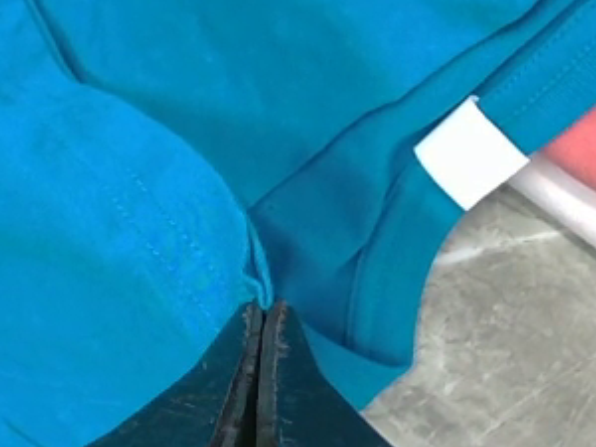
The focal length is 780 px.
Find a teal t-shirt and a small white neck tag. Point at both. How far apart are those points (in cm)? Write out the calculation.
Teal t-shirt: pixel (86, 46), depth ≈ 23.8 cm
Small white neck tag: pixel (465, 151), depth ≈ 21.4 cm
Gap across the image ≈ 11.6 cm
Depth gap = 23.8 - 21.4 = 2.4 cm
Distance = √(gap across the image² + depth gap²) = √(11.6² + 2.4²) = 11.8 cm
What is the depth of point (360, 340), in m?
0.256
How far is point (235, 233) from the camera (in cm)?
21.7
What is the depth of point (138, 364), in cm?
23.6
